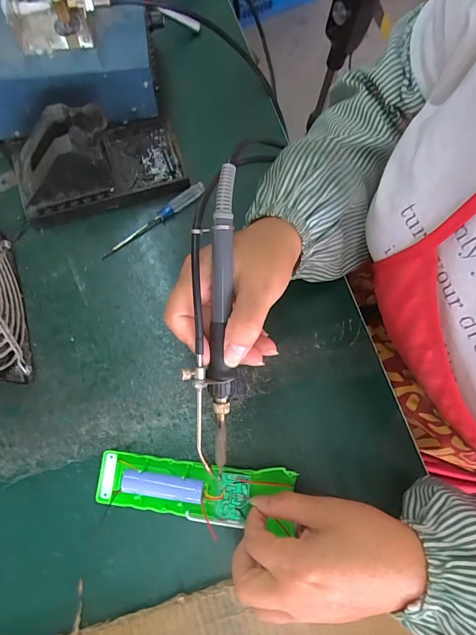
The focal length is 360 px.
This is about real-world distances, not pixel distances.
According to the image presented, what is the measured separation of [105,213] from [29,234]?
0.253ft

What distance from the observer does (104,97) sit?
0.343 m

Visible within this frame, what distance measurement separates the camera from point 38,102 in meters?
0.334

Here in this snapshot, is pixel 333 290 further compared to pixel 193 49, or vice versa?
pixel 193 49

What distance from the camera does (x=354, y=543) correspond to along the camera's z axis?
208 mm

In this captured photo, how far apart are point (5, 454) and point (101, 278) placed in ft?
0.595

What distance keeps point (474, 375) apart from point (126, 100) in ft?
1.213

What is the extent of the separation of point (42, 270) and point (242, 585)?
31.6 centimetres

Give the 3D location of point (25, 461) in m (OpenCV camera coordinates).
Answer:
(-0.187, 0.128, 0.290)

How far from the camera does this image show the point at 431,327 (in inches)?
9.92

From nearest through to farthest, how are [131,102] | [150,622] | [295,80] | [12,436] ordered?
[150,622]
[12,436]
[131,102]
[295,80]

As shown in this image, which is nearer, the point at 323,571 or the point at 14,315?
the point at 323,571

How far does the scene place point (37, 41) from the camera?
12.48 inches

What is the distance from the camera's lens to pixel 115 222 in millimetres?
359

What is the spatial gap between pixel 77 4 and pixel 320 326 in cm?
34.4

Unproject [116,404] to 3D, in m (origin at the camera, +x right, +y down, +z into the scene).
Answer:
(-0.110, 0.080, 0.309)

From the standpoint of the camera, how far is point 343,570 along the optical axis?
202 millimetres

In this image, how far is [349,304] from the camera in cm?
34.7

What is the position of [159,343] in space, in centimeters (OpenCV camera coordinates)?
(-7.4, 2.6, 32.6)

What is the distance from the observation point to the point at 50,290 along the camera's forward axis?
332 mm

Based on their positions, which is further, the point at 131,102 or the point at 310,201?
the point at 131,102

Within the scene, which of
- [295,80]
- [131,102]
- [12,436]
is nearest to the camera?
[12,436]

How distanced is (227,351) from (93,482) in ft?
0.591
